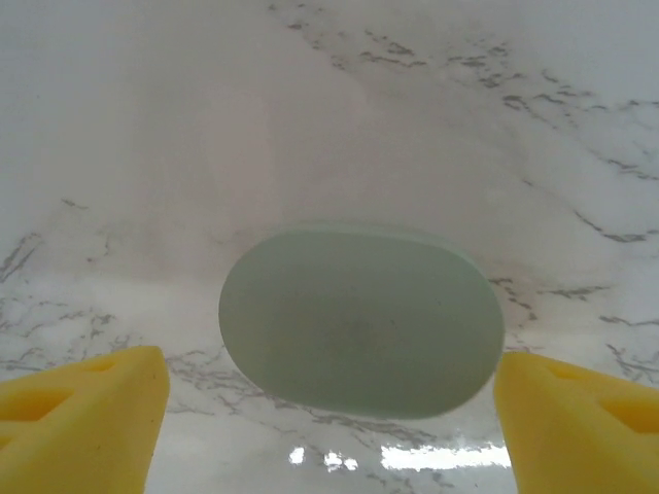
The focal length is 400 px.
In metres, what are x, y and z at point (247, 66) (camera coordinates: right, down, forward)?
(-0.019, -0.044, 0.097)

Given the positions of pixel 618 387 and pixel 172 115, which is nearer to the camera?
pixel 618 387

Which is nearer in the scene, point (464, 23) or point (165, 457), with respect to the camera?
point (464, 23)

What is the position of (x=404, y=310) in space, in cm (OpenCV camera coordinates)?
(1.6, 1.3, 8.2)

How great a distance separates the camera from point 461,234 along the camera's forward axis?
0.099 m

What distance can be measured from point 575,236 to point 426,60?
2.15 inches

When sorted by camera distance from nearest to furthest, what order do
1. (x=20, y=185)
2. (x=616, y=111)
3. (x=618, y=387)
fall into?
1. (x=618, y=387)
2. (x=616, y=111)
3. (x=20, y=185)

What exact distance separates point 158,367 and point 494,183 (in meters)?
0.087

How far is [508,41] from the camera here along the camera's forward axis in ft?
0.290

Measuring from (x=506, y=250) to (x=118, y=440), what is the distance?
92mm

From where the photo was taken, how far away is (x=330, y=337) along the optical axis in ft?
0.281

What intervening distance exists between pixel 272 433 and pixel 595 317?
93mm

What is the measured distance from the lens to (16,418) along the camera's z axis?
64 millimetres

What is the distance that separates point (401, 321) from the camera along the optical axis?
83mm

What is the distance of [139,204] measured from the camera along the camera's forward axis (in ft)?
0.354

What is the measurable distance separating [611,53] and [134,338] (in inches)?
5.53

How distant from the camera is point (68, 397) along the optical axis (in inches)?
2.61

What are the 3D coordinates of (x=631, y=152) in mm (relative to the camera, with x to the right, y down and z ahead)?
(69, -21, 90)

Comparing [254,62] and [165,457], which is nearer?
[254,62]

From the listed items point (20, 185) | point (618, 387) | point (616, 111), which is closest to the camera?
point (618, 387)

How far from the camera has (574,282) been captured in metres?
0.098

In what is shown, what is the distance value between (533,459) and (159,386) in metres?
0.076

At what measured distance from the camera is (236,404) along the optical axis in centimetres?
11.8
